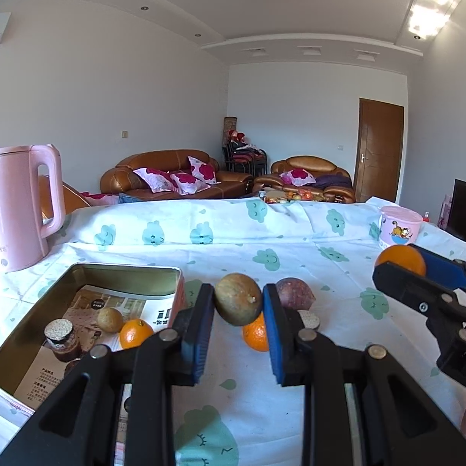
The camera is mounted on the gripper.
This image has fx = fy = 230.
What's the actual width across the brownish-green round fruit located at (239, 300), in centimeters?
2.3 cm

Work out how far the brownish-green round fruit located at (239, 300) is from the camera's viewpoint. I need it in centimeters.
10.7 cm

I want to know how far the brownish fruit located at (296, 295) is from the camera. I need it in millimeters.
228 mm

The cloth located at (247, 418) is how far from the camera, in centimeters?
13.3 cm

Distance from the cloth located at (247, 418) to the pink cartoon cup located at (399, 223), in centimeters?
43.1 cm

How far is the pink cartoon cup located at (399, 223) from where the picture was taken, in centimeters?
38.2 cm

